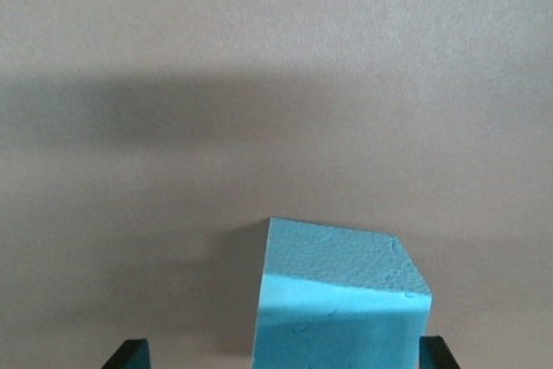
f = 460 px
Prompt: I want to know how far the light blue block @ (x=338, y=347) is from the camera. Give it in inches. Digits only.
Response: 6.2

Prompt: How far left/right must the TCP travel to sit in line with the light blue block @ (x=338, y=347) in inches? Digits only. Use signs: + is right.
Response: 0.7

